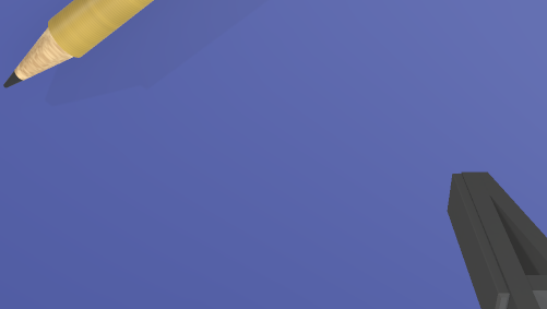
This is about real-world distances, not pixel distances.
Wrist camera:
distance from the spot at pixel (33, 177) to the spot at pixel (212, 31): 7.1 cm
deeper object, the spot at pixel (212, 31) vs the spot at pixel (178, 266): The spot at pixel (178, 266)
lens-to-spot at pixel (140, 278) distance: 24.4 cm
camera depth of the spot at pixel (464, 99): 21.4 cm
